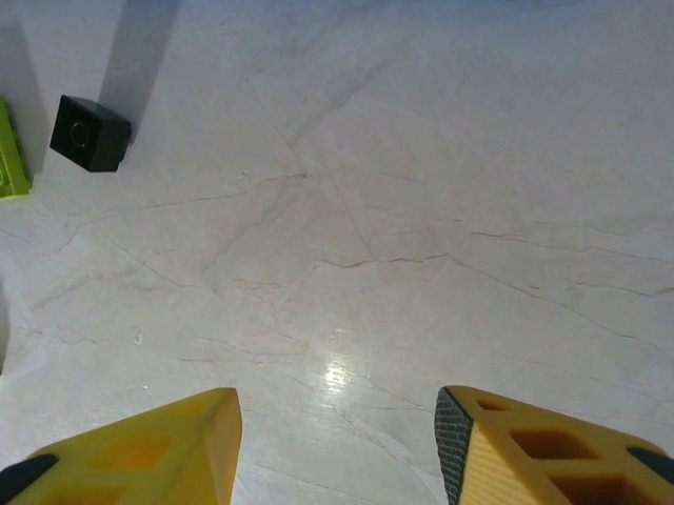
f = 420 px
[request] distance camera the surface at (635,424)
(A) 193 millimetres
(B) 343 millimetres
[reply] (A)
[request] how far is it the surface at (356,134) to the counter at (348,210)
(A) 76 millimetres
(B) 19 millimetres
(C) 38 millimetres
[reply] (C)
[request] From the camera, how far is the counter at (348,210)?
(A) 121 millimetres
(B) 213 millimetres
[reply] (B)
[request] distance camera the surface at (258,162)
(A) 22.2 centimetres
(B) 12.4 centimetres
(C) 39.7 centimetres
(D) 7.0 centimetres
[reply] (A)
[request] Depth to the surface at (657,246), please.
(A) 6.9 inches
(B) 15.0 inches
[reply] (A)
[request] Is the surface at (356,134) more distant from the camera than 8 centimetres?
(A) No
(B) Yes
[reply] (B)
